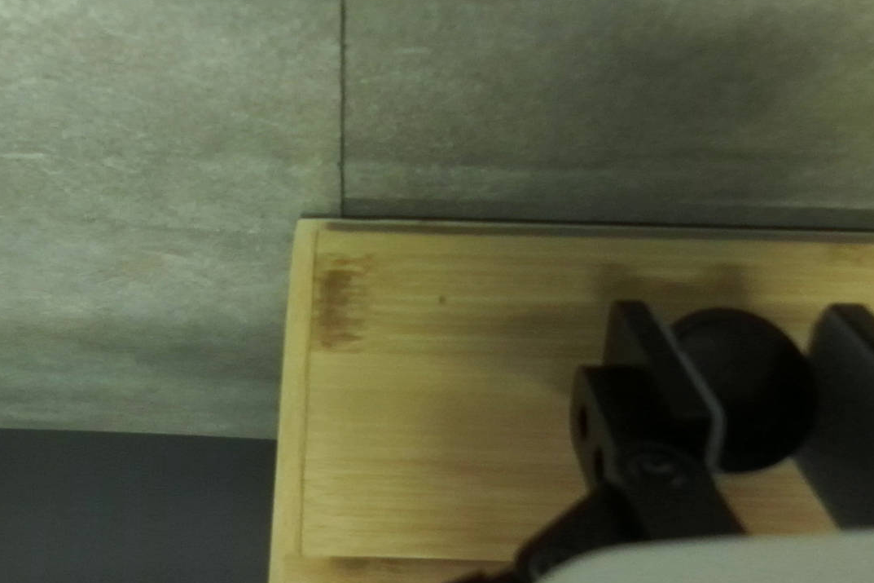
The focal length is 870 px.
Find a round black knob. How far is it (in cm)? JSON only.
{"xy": [749, 389], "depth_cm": 15.6}
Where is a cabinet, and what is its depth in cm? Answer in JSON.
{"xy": [457, 396], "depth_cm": 18.3}
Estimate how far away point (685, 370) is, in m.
0.130
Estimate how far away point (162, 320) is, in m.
0.301
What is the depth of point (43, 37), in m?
0.147
